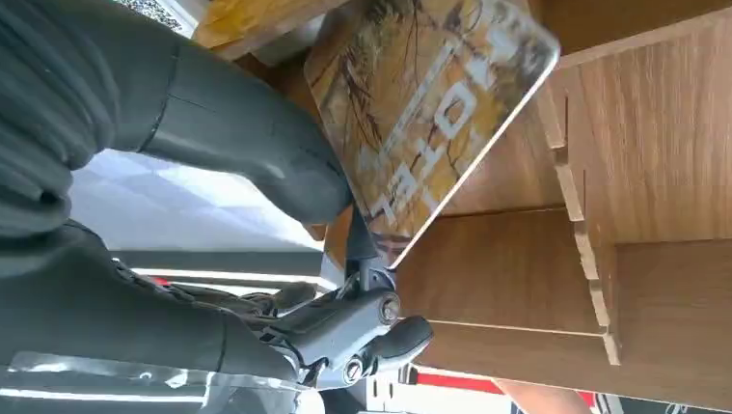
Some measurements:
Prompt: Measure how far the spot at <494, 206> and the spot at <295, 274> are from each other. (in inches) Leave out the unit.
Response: 145.8

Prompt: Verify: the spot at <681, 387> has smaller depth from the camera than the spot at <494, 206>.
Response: Yes

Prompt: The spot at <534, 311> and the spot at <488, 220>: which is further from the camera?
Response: spot at <488, 220>

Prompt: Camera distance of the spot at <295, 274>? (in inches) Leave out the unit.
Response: 148.9

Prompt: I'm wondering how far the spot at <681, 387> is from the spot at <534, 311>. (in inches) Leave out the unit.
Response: 2.1

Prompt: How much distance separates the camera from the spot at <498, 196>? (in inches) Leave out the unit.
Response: 7.6

